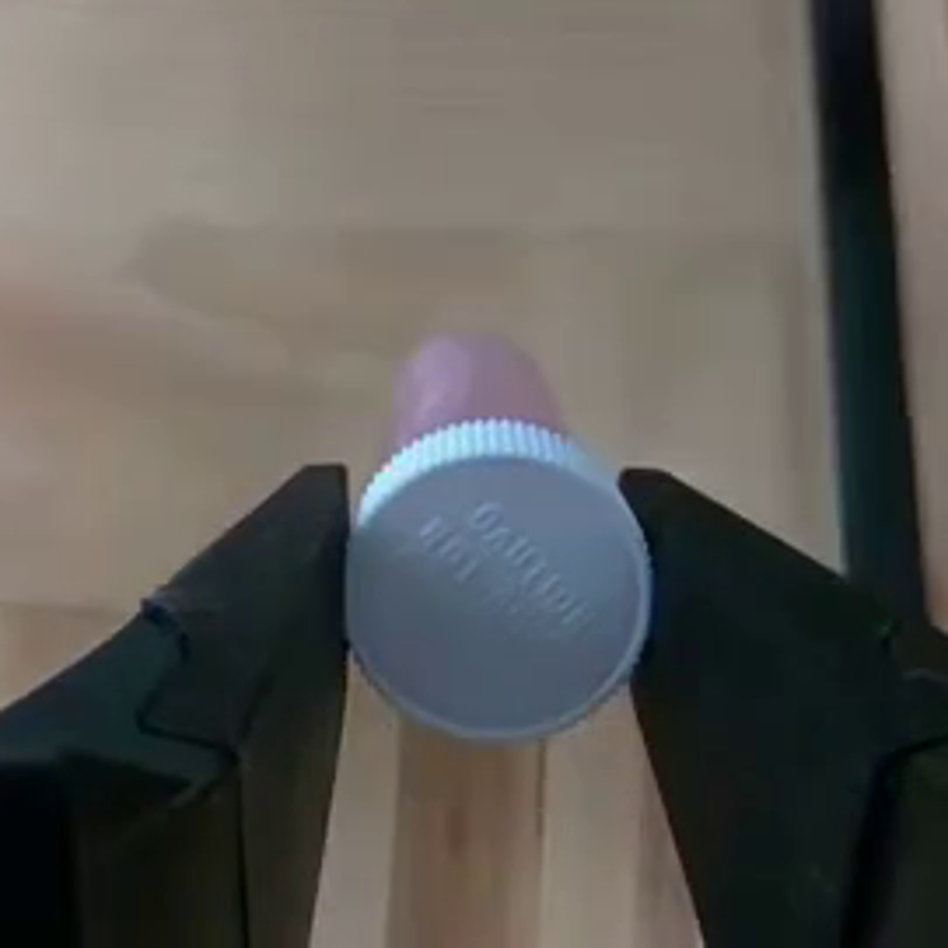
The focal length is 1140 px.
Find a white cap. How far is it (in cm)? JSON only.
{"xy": [498, 557], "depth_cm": 8.9}
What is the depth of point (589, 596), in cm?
9.0
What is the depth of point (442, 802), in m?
0.331
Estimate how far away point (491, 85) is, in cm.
23.3
